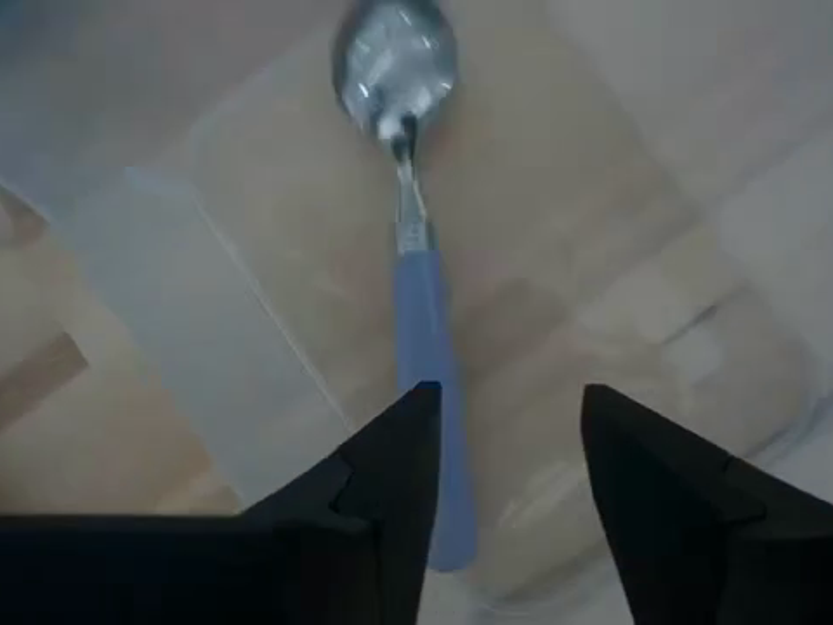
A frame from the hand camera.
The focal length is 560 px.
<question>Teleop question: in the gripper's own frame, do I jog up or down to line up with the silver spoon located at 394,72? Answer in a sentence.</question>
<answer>In the end effector's frame, pointing straight at the silver spoon located at 394,72 requires the gripper to move up.</answer>
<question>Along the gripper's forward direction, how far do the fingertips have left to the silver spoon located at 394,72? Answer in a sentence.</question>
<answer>The approach depth from the fingertips to the silver spoon located at 394,72 is about 0.069 metres.</answer>
